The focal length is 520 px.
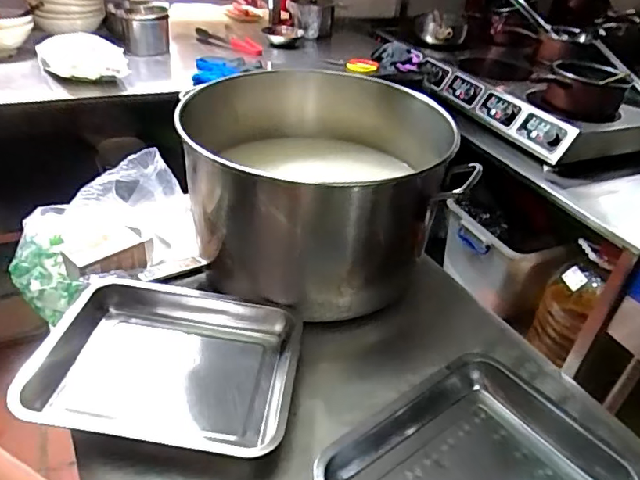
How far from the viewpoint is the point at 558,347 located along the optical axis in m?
1.534

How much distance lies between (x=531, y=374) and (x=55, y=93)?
4.441ft

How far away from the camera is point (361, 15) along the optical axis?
2354mm

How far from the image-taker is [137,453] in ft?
1.815

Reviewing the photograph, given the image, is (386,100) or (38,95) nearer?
(386,100)

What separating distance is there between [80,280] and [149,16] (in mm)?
1354

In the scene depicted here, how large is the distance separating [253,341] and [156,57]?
127.2cm

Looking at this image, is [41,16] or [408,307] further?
[41,16]

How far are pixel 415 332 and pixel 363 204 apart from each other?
8.81 inches

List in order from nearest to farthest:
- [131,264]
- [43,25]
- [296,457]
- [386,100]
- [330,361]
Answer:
1. [296,457]
2. [330,361]
3. [131,264]
4. [386,100]
5. [43,25]

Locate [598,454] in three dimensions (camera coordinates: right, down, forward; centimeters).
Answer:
(31.0, 24.0, 57.8)

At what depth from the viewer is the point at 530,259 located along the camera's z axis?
5.634ft

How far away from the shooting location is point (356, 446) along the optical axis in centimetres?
56.2

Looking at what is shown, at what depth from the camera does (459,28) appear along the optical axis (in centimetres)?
214.0

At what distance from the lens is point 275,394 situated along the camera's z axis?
0.646m

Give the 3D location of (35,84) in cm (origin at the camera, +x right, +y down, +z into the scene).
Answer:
(-78.7, -43.0, 143.4)

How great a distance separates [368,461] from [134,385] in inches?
11.59

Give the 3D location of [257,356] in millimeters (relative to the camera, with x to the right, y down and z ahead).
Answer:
(-83, 156, 689)

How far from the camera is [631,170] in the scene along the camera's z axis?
5.254 ft

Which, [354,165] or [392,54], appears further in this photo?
[392,54]

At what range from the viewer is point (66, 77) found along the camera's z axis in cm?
142.6

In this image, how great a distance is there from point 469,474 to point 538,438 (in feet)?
0.326

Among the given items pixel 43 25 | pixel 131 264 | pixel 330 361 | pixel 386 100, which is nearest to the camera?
pixel 330 361
